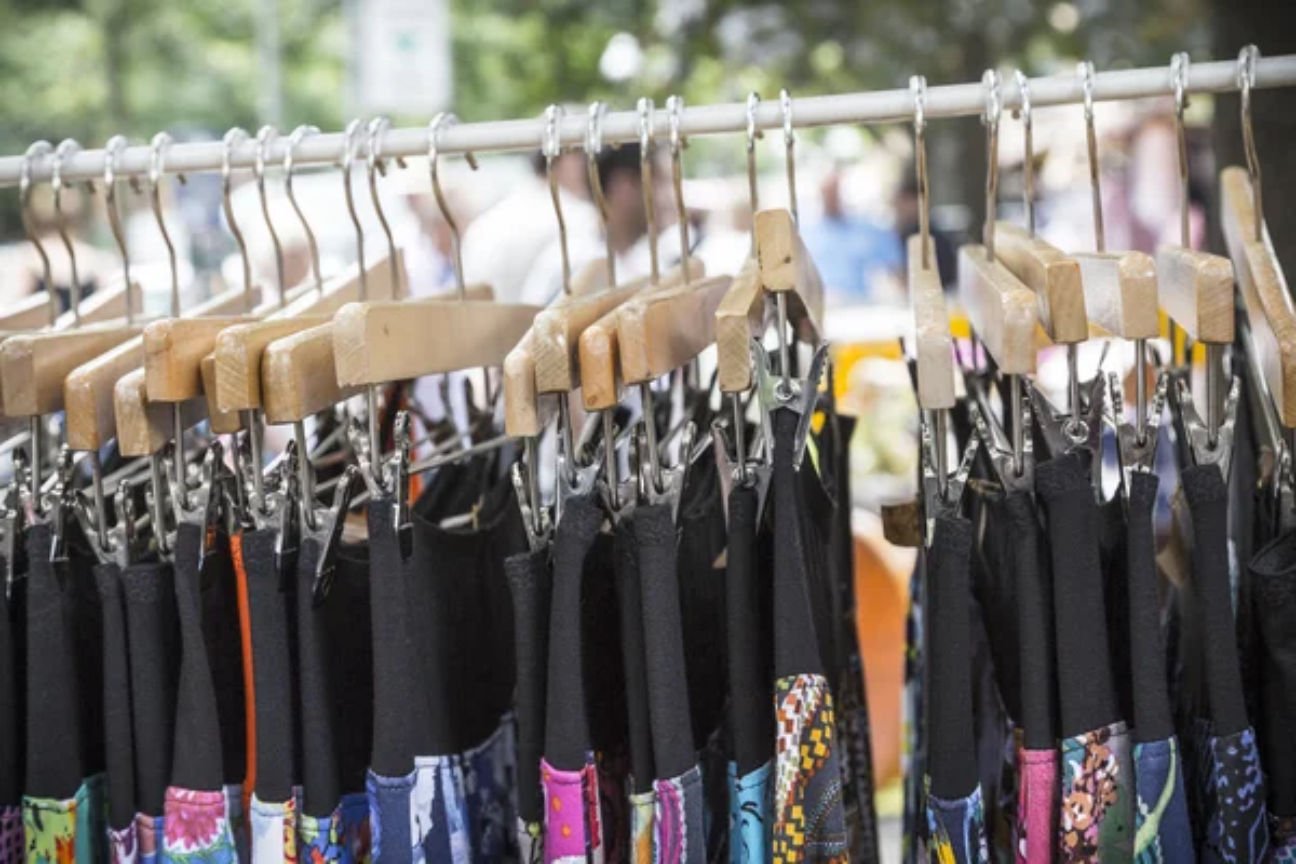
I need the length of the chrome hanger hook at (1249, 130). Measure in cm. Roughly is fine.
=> ~8 cm.
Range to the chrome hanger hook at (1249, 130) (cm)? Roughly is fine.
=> ~86 cm.
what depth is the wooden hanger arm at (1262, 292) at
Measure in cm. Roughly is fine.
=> ~83 cm.
